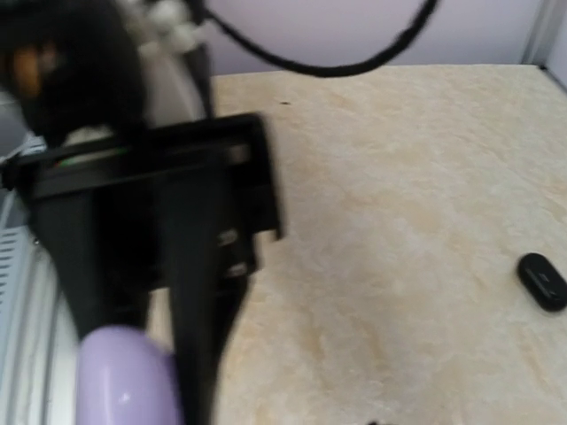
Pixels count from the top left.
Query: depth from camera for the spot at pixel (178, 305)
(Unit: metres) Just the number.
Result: 0.125
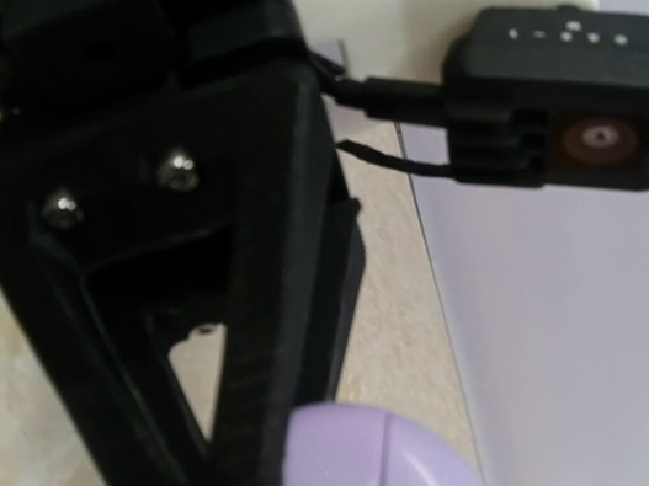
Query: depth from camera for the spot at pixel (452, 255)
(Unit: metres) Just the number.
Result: 0.818
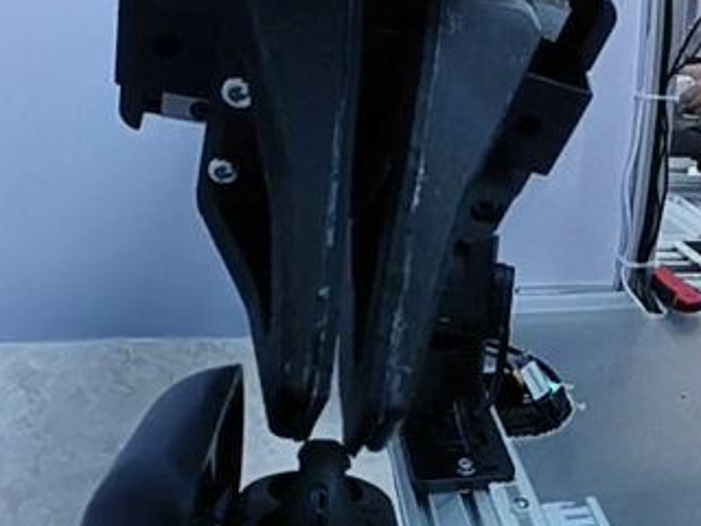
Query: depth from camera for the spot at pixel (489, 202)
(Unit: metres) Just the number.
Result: 0.175
